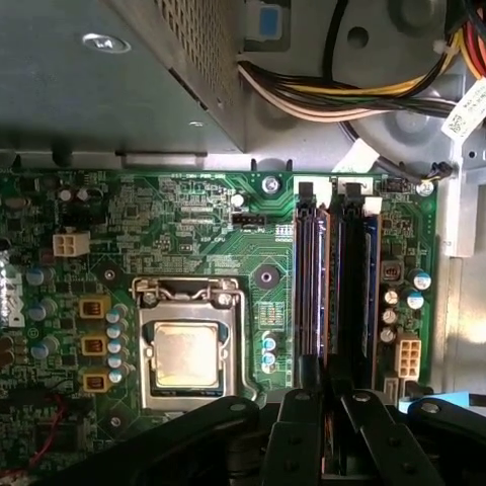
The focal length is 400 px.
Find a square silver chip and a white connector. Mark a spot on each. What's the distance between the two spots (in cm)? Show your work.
Square silver chip: at (183, 355), depth ≈ 19.1 cm
White connector: at (409, 355), depth ≈ 18.6 cm
Difference across the image ≈ 10.6 cm
Depth difference = 19.1 - 18.6 = 0.5 cm
Distance = sqrt(difference across the image^2 + depth difference^2) = sqrt(10.6^2 + 0.5^2) = 10.6 cm
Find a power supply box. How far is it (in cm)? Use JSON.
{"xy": [79, 70], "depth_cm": 7.0}
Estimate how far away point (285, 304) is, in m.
0.192
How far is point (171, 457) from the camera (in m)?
0.084
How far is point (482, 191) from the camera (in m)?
0.203
